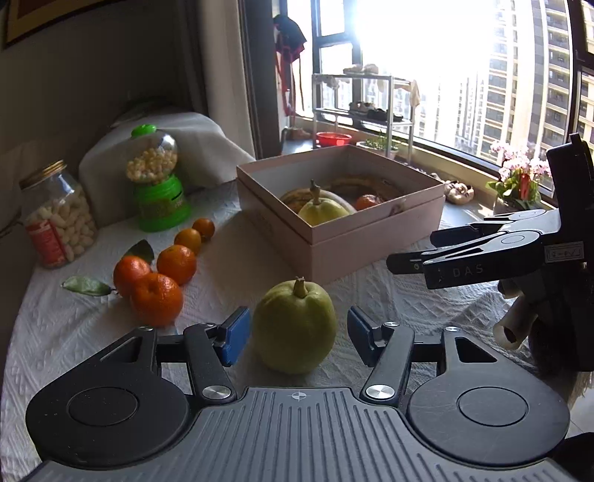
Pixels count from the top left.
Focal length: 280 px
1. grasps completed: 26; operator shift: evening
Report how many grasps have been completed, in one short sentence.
26 grasps have been completed.
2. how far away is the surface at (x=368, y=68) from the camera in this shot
~1744 millimetres
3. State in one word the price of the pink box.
Unknown
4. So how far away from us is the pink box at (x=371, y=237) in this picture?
~268 millimetres
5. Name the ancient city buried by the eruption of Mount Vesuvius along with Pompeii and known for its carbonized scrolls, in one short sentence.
The city was Herculaneum.
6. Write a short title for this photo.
Gripper Reaching Toward Green Fruit
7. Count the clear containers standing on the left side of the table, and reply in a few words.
Two clear containers
